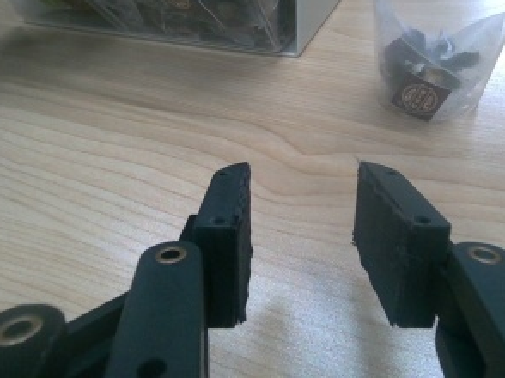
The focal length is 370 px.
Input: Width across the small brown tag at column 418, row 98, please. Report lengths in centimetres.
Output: 1.9 centimeters
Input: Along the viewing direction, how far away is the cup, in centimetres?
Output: 13.4 centimeters
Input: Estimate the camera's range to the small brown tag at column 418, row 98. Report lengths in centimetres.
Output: 16.6 centimeters
